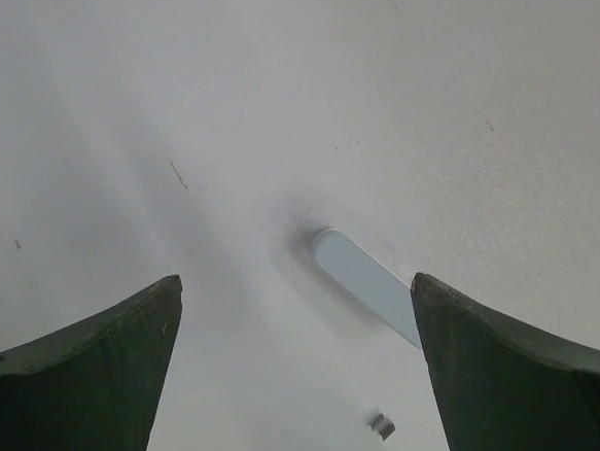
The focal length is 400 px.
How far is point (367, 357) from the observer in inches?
12.53

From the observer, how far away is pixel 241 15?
29.1 cm

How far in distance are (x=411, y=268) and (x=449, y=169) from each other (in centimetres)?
8.0

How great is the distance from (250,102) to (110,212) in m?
0.136

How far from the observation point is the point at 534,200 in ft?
1.000

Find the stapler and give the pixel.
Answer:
[363,283]

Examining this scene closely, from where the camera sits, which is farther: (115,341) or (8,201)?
(8,201)

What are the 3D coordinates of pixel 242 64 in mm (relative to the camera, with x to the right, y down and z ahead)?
(-42, -118, 294)

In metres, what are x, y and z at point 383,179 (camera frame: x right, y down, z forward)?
(0.063, -0.034, 0.303)

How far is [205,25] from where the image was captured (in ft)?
0.957

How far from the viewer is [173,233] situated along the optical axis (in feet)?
1.010

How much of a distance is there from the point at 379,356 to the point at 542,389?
25.7cm

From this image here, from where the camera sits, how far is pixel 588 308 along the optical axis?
0.314m

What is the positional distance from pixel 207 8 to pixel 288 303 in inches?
8.93

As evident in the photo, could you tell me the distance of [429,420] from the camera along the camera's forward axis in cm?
32.4

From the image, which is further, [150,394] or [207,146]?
[207,146]

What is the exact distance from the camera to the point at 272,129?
29.9cm

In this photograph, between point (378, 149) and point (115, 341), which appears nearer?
point (115, 341)
